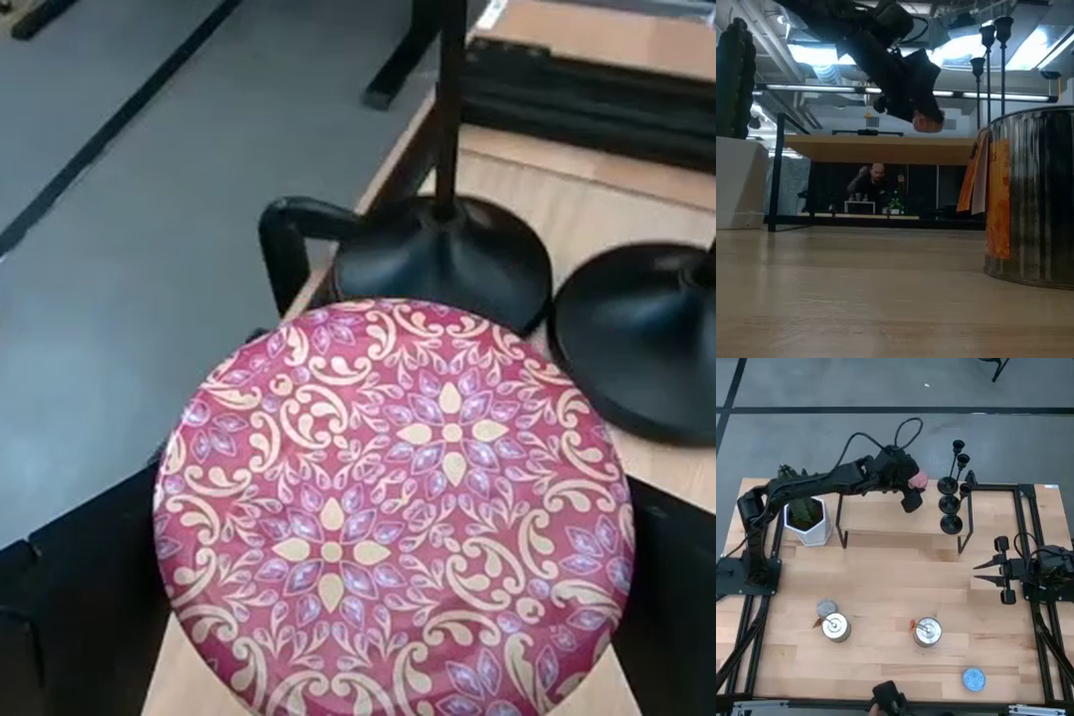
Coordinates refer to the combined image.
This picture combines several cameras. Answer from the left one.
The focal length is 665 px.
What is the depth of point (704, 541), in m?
0.08
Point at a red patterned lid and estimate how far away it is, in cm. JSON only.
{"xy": [395, 510], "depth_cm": 8.3}
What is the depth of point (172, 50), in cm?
221.7
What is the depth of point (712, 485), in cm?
16.7
